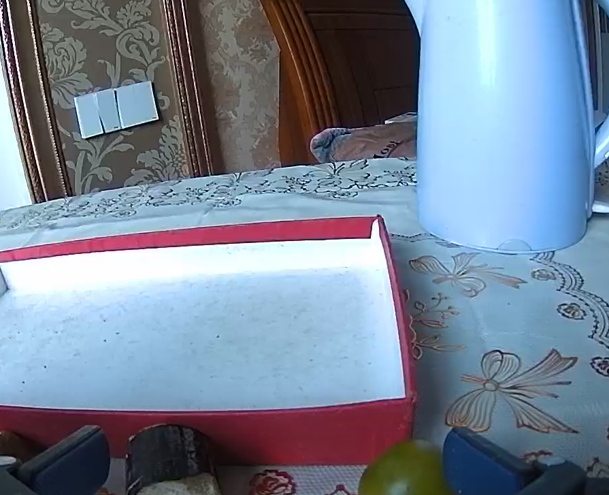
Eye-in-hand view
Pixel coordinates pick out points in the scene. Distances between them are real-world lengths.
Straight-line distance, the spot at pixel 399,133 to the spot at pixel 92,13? Around 72.9 cm, point to point.
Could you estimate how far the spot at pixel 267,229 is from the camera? That's 34.9 cm.
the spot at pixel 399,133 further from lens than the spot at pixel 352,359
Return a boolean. True
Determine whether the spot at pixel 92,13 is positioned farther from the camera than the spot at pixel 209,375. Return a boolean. True
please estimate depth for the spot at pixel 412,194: About 49.7 cm from the camera.
